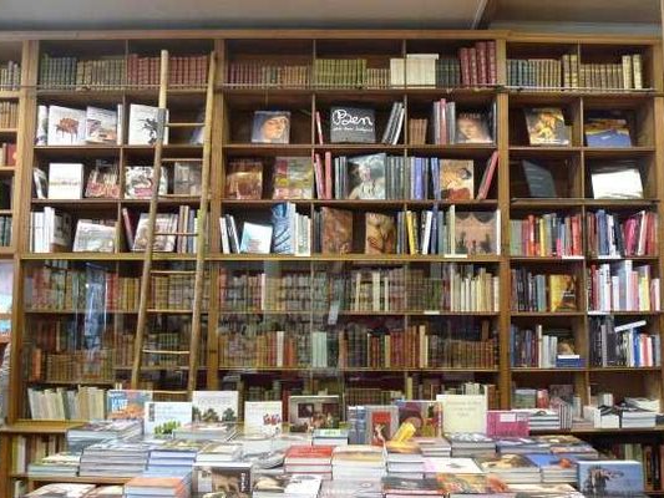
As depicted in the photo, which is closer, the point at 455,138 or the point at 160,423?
the point at 160,423

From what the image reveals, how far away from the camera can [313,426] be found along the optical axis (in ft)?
10.7

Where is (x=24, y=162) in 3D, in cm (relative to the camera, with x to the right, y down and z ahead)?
(-221, -62, 480)

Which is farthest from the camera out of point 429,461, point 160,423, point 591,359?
point 591,359

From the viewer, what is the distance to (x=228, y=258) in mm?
4618

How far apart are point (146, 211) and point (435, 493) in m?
3.50

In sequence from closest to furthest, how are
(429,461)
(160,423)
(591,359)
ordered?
1. (429,461)
2. (160,423)
3. (591,359)

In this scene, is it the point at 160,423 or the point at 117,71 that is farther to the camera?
the point at 117,71

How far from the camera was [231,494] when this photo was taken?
2293 mm

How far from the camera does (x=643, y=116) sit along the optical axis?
16.0 ft

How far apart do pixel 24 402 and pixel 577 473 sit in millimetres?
3835

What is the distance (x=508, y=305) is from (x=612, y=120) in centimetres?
167

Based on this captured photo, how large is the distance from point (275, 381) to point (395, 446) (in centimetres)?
202

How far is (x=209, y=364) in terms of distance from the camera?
14.9 ft

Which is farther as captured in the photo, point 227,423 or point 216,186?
point 216,186

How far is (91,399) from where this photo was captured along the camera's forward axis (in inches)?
185

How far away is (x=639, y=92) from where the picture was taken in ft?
15.4

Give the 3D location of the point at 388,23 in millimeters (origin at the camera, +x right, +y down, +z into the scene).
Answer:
(414, -1670, 4883)

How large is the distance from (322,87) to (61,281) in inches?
91.4

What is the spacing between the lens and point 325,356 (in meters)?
4.56

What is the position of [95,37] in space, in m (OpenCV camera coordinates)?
(-1.71, -1.52, 4.81)

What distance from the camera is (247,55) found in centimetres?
511

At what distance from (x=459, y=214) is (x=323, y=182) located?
1.01 m
